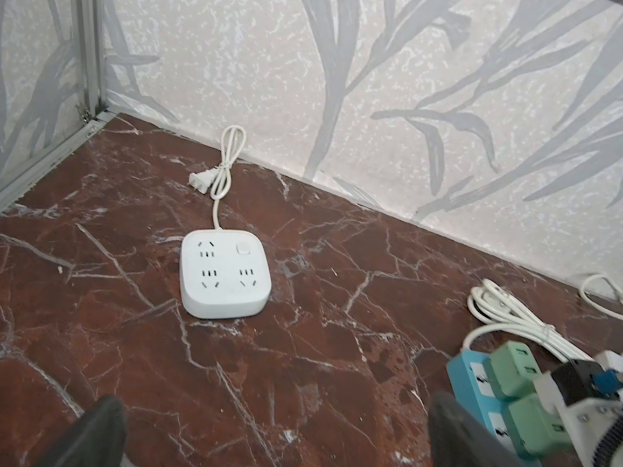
1. Is the white square power strip at pixel x=225, y=274 sitting left or right of the blue power strip at pixel x=473, y=391 in the photo?
A) right
B) left
B
2. From this view, does the white square power strip at pixel x=225, y=274 appear narrower than 8 centimeters?
A) No
B) Yes
A
3. To be placed on the white square power strip at pixel x=225, y=274, does the blue power strip at pixel x=473, y=391 have to go down or up in the frame?
A) up
B) down
A
